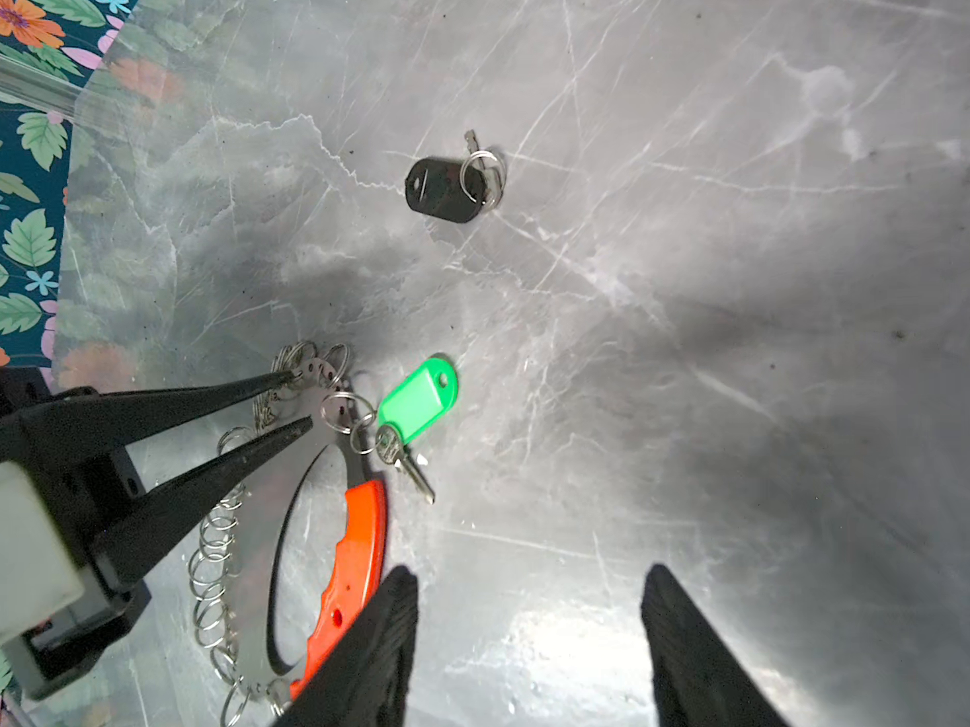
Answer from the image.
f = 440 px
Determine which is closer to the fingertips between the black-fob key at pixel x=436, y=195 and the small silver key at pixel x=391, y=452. small silver key
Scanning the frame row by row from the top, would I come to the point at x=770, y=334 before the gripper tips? yes
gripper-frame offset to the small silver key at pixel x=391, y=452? 5.5 cm to the left, 4.1 cm down, 8.7 cm forward
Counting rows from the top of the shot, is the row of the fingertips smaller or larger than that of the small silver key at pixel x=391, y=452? larger
